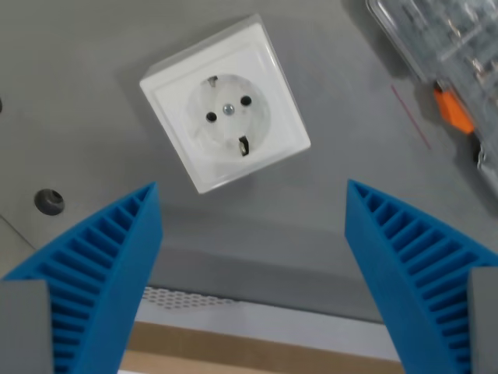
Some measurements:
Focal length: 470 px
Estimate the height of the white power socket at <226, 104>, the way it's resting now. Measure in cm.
5 centimeters.

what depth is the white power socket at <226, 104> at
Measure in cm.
23 centimeters.

